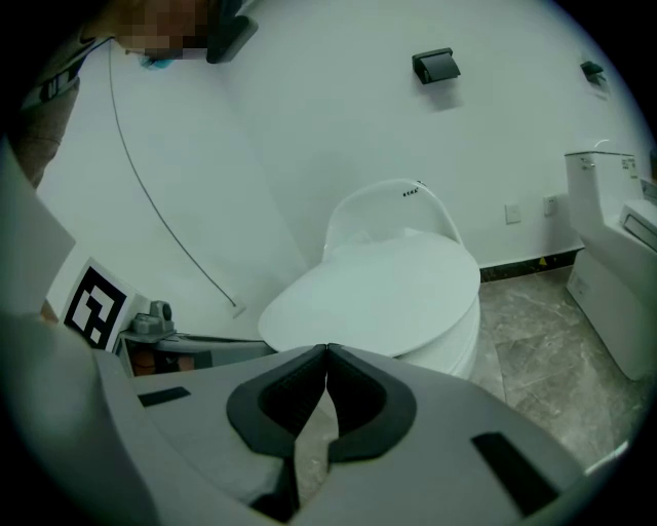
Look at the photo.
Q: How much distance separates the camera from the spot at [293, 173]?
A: 33.9 in
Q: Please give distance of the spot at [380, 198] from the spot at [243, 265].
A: 29.0 in
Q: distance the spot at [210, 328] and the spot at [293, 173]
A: 37.9 in
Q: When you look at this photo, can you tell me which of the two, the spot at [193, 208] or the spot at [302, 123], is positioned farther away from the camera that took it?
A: the spot at [302, 123]
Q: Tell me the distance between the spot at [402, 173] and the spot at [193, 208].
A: 39.8 in
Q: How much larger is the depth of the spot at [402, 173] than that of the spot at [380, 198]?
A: 5.8 in
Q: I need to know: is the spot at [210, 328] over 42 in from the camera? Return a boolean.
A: false
